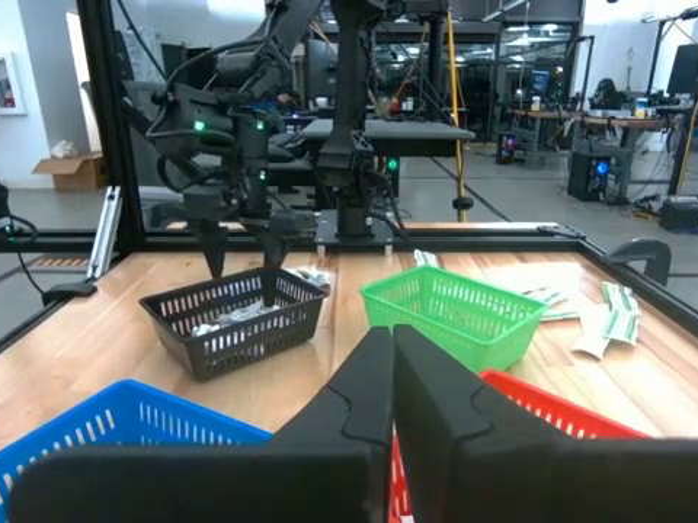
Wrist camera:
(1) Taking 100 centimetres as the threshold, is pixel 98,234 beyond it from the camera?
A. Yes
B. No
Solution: B
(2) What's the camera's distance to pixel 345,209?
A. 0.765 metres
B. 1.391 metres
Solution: A
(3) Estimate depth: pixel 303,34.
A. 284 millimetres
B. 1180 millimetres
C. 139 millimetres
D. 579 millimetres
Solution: D
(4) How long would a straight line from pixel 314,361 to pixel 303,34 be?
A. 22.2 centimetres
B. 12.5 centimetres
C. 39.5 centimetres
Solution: C
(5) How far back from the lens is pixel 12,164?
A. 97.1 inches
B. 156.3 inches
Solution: B
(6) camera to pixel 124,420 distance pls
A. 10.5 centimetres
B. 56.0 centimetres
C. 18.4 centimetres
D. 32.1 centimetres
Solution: D
